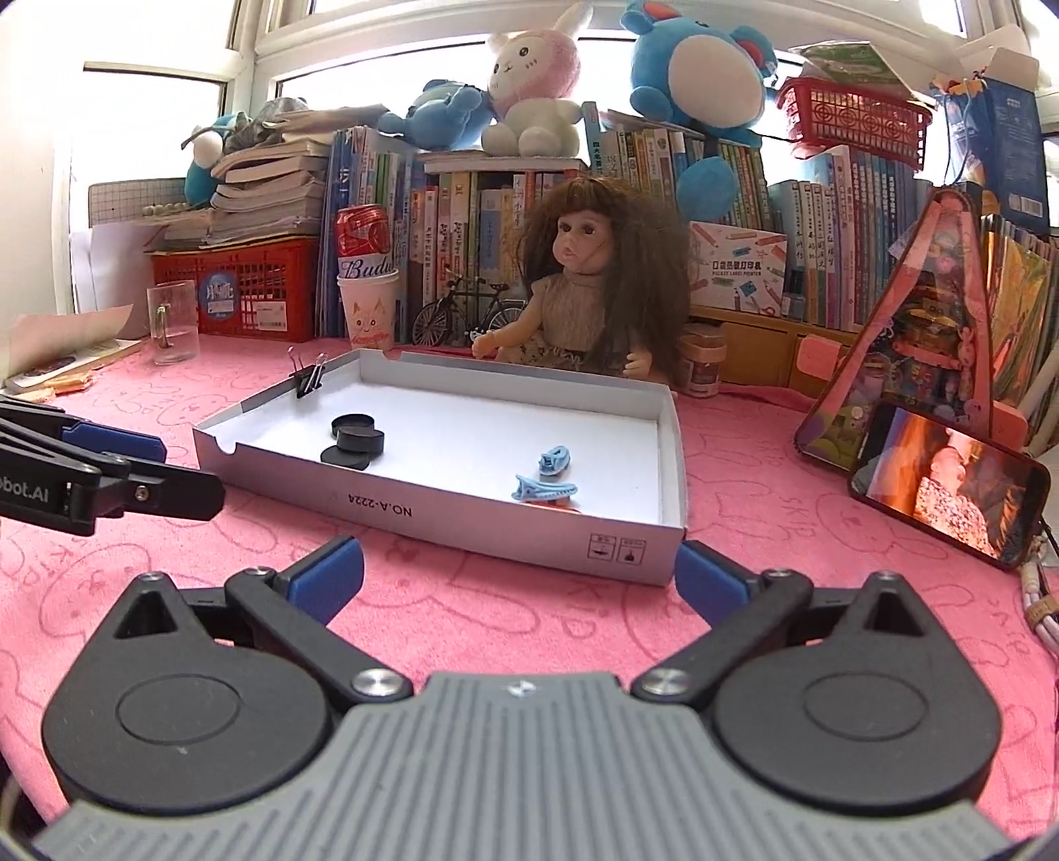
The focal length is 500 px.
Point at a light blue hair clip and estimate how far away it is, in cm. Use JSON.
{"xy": [568, 491], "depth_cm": 29.2}
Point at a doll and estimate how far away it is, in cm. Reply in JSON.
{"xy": [601, 255], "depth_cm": 45.9}
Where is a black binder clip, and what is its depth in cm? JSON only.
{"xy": [306, 375], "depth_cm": 39.1}
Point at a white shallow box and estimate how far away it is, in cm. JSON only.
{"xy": [464, 426], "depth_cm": 39.2}
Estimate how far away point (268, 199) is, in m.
0.58
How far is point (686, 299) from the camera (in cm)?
46.6
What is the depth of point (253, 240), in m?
0.60
